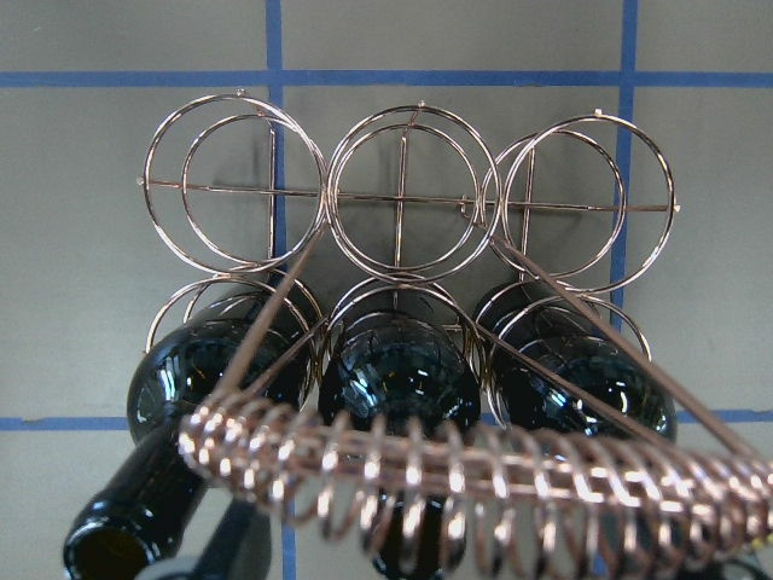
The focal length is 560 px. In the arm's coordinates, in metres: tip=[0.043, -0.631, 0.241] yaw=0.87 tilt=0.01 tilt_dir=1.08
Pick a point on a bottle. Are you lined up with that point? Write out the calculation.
Bottle: pixel (129, 526)
Going straight down, the gripper lands at: (431, 496)
Error right in the image ~ -0.079 m
Error up in the image ~ 0.002 m
Image right, in the arm's axes = (cos(yaw), sin(yaw)) = (cos(0.87), sin(0.87)) = (0.645, 0.764)
Image up, in the arm's axes = (-sin(yaw), cos(yaw)) = (-0.764, 0.645)
Move = error right * image right + error up * image up = -0.079 * (0.645, 0.764) + 0.002 * (-0.764, 0.645) = (-0.052, -0.059) m
New position = tip + move = (0.043, -0.631) + (-0.052, -0.059) = (-0.009, -0.690) m
Distance to move = sqrt((-0.052)**2 + (-0.059)**2) = 0.079 m
Lined up (within 0.02 m)? 0.079 >= 0.02, so no
